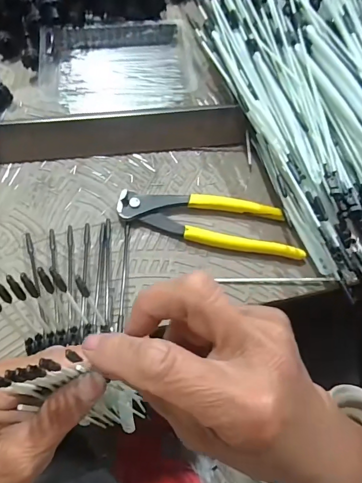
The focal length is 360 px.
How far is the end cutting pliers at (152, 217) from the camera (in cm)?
32.9
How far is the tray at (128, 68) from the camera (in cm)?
37.8
